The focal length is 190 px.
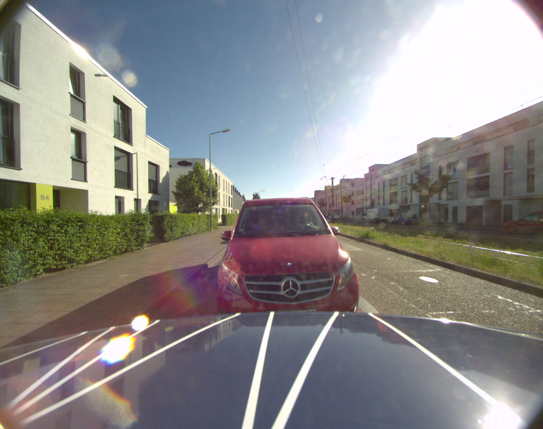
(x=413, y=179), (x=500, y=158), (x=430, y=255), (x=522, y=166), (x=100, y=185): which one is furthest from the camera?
(x=413, y=179)

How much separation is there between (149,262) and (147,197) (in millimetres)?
9362

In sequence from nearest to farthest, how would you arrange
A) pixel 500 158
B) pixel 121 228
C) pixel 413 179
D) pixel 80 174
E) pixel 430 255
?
pixel 430 255, pixel 121 228, pixel 80 174, pixel 500 158, pixel 413 179

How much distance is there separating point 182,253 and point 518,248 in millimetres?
14837

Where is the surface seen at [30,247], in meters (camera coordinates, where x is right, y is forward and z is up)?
(-5.30, 4.17, -0.68)

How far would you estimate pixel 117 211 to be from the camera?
11246 mm

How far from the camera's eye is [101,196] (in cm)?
995

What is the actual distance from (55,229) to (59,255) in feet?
2.16

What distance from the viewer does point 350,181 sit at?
62764 mm

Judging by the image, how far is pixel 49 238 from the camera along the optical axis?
4.46 m

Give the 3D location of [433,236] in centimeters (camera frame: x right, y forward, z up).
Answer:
(960, 1140, -118)

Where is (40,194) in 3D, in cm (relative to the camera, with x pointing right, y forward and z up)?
(-893, 735, 86)

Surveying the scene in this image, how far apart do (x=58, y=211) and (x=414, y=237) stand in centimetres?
1971

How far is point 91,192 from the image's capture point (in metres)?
9.38

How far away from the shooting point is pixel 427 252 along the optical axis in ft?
21.3

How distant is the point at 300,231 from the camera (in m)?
4.09

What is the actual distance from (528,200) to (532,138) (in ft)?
20.2

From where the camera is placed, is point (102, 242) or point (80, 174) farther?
point (80, 174)

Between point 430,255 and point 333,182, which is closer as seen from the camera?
point 430,255

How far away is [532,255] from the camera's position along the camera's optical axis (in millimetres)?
7251

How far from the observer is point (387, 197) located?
40982 mm

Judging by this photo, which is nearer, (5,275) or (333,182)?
(5,275)

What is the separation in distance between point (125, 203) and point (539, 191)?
1368 inches
